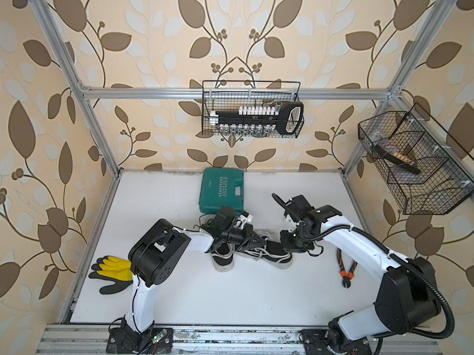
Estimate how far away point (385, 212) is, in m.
1.007
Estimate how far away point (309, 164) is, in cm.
123.6
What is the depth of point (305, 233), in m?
0.658
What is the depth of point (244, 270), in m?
0.904
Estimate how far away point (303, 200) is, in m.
0.710
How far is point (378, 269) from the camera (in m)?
0.470
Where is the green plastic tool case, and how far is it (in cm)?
(221, 188), 109.2 cm
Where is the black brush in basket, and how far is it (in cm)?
(393, 153), 76.5 cm
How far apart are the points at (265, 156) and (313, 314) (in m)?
0.711
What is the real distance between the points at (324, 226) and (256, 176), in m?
0.655
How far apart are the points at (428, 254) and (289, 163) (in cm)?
65.2
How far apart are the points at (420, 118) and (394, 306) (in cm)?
69.1
